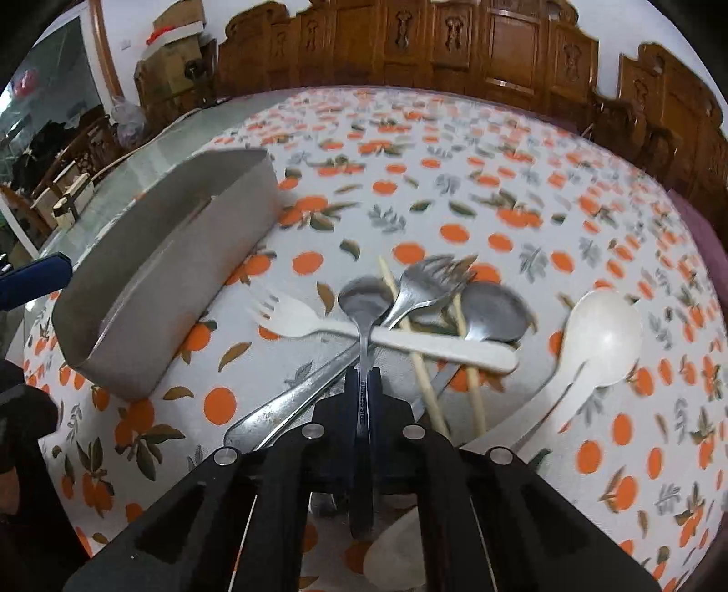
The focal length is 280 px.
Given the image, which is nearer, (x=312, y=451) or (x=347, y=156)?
(x=312, y=451)

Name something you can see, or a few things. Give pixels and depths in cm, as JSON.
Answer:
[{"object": "white ladle spoon", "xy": [600, 337], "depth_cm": 11.7}, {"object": "small metal spoon", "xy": [366, 298], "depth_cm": 15.5}, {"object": "metal fork", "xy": [432, 278], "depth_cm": 15.3}, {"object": "white plastic fork", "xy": [291, 318], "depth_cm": 15.9}]

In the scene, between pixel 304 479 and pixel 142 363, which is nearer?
pixel 304 479

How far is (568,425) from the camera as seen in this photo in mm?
108

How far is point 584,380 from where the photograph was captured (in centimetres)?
11.0

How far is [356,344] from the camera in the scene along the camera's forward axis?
14.6cm

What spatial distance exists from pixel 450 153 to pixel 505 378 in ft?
0.822

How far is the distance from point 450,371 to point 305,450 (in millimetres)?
85

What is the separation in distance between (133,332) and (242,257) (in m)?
0.097

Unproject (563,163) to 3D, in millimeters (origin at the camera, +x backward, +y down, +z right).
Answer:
(-264, -191, 268)

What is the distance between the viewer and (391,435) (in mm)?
82

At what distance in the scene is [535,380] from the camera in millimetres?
125

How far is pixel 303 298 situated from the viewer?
0.167 m

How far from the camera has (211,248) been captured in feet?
0.515

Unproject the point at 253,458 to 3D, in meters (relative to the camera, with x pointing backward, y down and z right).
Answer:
(-0.070, 0.045, -0.032)

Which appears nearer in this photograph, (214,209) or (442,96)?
(214,209)

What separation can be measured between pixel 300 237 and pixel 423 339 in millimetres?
118

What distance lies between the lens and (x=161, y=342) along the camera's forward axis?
136 millimetres
